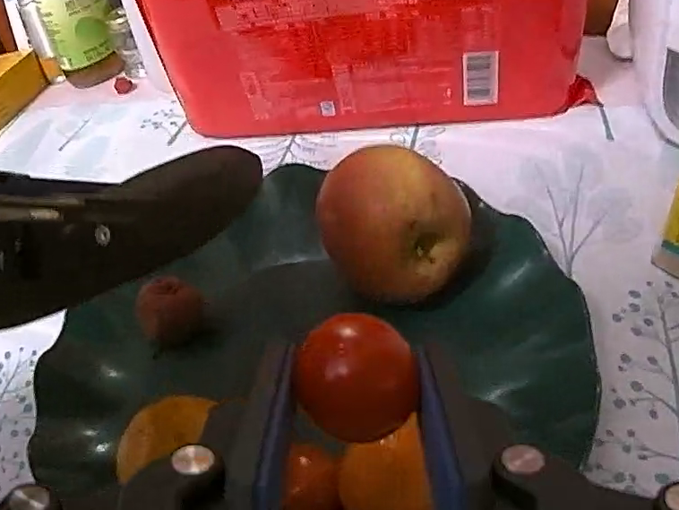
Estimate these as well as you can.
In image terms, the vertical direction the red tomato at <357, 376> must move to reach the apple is up.
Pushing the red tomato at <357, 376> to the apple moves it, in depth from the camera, farther
